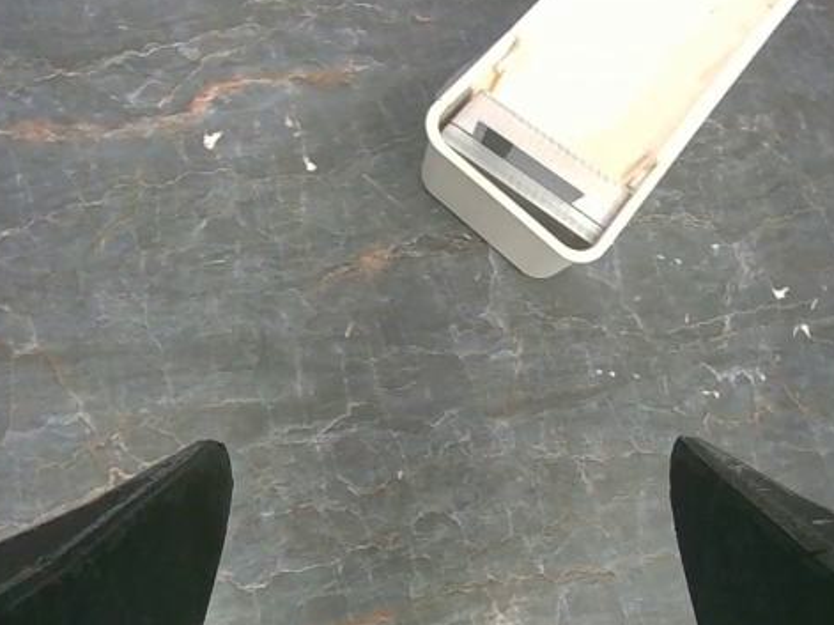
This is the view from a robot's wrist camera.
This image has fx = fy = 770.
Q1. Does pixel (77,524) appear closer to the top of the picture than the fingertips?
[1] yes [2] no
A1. 2

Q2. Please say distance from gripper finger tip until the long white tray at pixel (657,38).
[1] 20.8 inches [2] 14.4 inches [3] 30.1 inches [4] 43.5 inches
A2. 2

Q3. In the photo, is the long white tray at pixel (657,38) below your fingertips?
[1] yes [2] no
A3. 2

